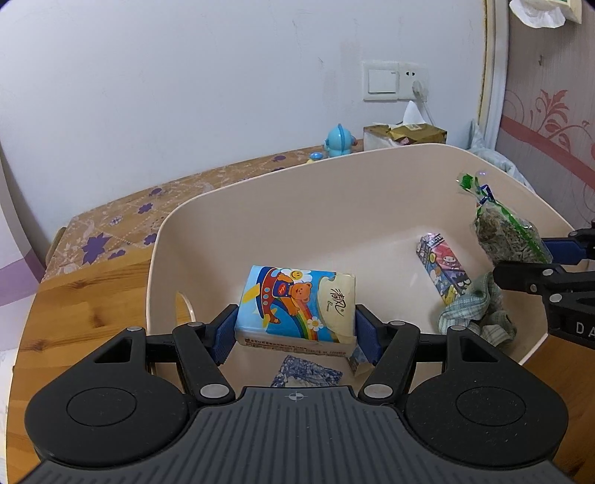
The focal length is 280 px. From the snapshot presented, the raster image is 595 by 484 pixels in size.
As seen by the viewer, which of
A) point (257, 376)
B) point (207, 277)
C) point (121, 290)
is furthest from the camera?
point (121, 290)

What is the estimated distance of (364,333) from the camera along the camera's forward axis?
121mm

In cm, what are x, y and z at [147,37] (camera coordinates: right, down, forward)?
(-25.4, -35.3, 32.0)

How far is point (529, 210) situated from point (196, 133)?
52.2 centimetres

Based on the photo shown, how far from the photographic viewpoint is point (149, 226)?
1.302 feet

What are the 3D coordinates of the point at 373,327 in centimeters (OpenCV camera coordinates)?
(3.2, 3.5, 11.1)

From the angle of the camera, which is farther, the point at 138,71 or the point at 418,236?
the point at 138,71

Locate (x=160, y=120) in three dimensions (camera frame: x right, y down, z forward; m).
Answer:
(-0.250, -0.229, 0.428)

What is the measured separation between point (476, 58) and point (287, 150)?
576mm

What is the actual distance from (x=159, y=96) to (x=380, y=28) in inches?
17.67

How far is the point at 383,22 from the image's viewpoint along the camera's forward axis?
407 millimetres

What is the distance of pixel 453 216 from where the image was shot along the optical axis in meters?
0.281

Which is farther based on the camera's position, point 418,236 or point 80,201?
point 80,201

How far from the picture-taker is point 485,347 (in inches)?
2.86

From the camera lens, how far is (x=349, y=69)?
0.467 meters

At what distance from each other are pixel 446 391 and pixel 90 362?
0.327 feet

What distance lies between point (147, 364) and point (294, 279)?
0.093 metres

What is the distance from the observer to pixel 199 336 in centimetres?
10.0

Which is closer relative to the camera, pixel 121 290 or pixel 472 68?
pixel 121 290

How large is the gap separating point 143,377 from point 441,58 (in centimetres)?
74.3

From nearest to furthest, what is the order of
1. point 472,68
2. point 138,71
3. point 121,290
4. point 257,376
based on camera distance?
point 257,376 → point 121,290 → point 138,71 → point 472,68

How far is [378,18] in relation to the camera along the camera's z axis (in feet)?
1.312

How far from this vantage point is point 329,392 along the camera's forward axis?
0.061 metres
